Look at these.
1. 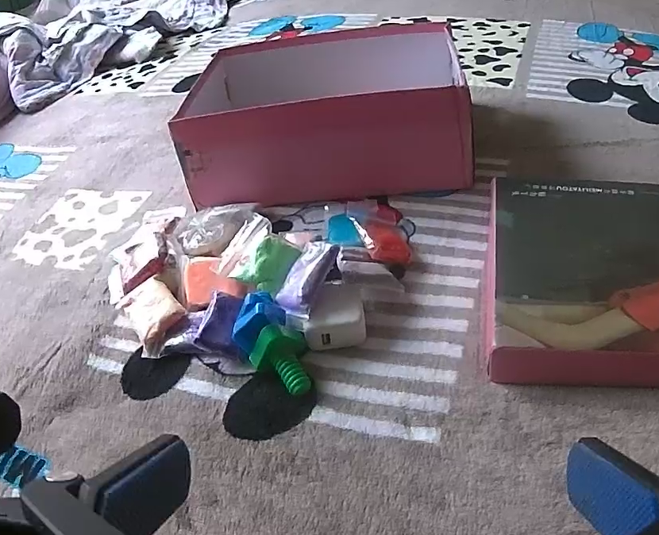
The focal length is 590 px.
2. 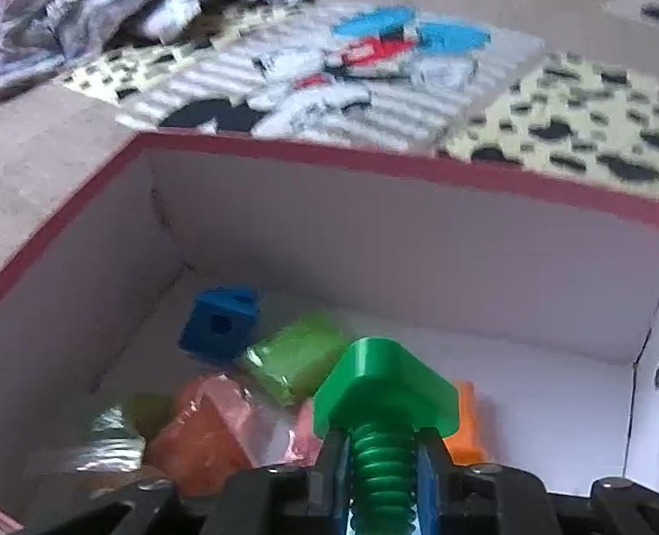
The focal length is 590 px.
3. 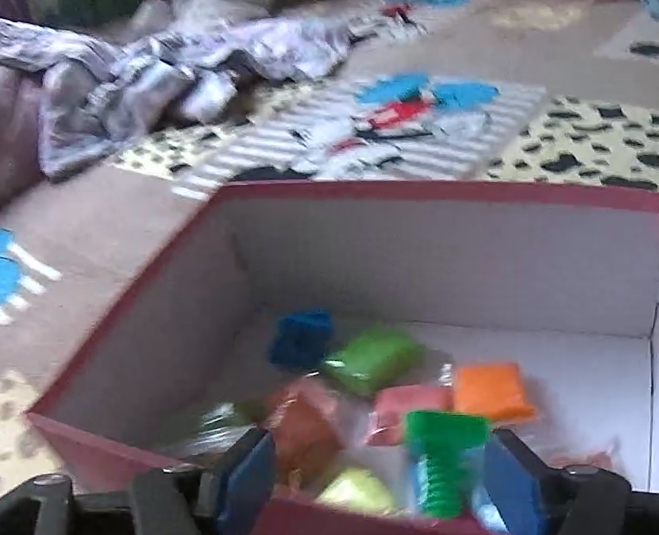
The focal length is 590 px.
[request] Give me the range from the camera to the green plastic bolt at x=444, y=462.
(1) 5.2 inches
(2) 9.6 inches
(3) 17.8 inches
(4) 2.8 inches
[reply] (2) 9.6 inches
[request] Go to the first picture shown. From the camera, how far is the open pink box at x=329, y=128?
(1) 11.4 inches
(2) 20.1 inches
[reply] (2) 20.1 inches
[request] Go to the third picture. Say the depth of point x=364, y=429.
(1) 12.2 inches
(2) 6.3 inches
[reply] (1) 12.2 inches
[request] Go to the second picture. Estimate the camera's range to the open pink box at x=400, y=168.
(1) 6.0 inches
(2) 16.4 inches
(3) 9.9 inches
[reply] (3) 9.9 inches
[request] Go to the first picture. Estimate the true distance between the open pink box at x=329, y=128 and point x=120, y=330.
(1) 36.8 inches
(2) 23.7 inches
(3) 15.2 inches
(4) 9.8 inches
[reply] (4) 9.8 inches
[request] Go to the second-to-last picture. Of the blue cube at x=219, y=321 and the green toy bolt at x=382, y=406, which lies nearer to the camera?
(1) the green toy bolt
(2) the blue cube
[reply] (1) the green toy bolt
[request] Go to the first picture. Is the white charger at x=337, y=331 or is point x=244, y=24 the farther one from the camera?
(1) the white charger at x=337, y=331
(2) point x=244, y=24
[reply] (2) point x=244, y=24
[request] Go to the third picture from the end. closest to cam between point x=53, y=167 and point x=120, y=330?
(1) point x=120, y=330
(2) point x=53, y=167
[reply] (1) point x=120, y=330
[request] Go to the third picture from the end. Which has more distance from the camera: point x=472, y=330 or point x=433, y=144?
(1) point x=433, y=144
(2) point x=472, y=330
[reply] (1) point x=433, y=144
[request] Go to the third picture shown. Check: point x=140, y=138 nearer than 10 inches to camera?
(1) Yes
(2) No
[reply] (2) No
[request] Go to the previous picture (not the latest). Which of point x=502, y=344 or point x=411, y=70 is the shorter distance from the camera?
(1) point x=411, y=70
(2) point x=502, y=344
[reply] (2) point x=502, y=344
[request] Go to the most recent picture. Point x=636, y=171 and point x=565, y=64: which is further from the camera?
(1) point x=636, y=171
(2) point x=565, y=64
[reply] (2) point x=565, y=64
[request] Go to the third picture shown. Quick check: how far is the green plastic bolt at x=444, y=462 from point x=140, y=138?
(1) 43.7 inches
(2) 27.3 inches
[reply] (2) 27.3 inches
